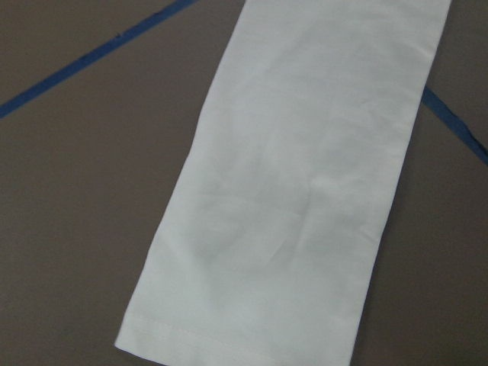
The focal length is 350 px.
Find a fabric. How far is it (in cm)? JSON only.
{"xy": [255, 278], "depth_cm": 19.4}
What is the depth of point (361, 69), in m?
0.228
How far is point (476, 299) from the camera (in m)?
0.187
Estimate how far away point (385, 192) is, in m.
0.205
